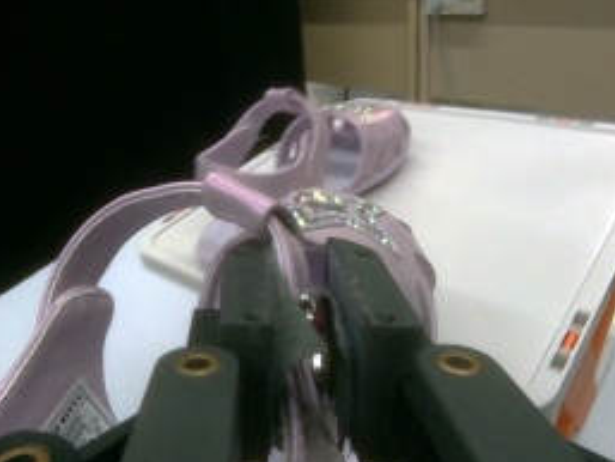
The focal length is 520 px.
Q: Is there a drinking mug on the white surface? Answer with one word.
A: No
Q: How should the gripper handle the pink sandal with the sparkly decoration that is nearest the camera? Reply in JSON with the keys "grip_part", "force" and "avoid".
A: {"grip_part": "strap", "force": "gentle", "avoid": "scraping or pulling on the sparkly decoration"}
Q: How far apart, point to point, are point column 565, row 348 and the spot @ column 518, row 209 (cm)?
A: 10.7 centimeters.
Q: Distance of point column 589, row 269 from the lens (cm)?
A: 25.6 centimeters.
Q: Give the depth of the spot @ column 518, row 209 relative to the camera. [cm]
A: 30.5 centimeters.
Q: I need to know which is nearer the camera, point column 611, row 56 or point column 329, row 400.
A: Point column 329, row 400.
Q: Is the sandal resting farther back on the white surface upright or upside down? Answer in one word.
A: Upright
